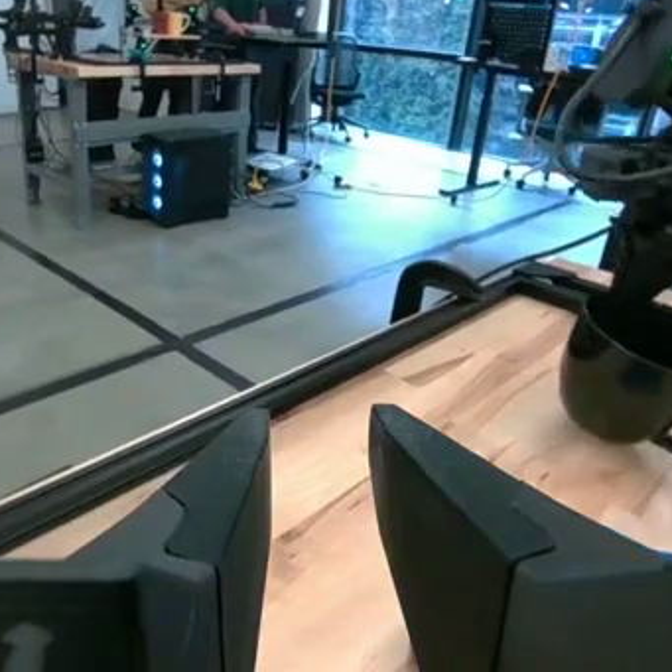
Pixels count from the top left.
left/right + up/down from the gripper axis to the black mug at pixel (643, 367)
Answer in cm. Go 27.0 cm to the right and 13.3 cm down.
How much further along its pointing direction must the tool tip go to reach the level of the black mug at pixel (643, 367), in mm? About 329 mm, forward only.
